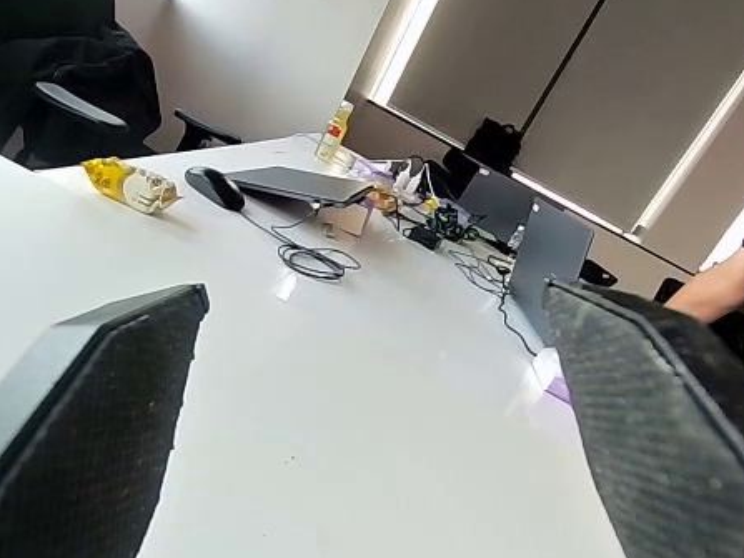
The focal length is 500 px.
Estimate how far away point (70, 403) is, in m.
0.060
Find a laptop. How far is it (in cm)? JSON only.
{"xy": [555, 245], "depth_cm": 99.9}
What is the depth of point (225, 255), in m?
0.616
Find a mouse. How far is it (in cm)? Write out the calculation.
Pixel: (212, 184)
Edge pixels: (190, 169), (244, 205)
Apparent size = sqrt((244 - 190)^2 + (205 - 169)^2) = 65 px
Real size ≈ 9.9 cm
Depth = focal length * real size / apparent size = 500 * 9.9 / 65 = 76.2 cm
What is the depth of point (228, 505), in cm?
30.7
